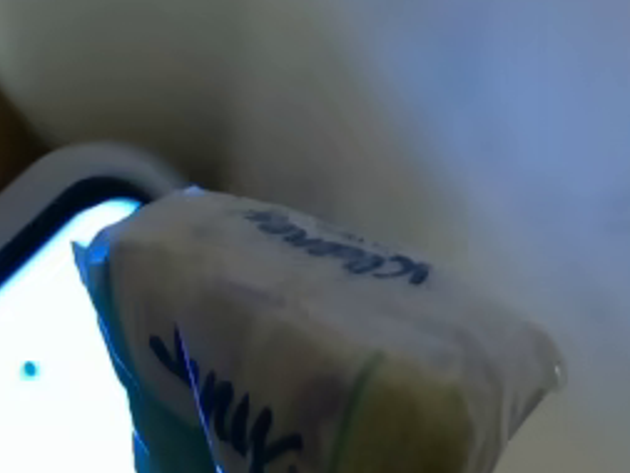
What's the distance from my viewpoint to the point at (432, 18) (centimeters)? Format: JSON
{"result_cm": 18.5}
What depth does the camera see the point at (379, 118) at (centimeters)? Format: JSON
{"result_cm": 20.7}
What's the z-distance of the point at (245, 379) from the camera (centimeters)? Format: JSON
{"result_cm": 7.5}
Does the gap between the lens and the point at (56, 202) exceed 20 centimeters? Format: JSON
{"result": false}
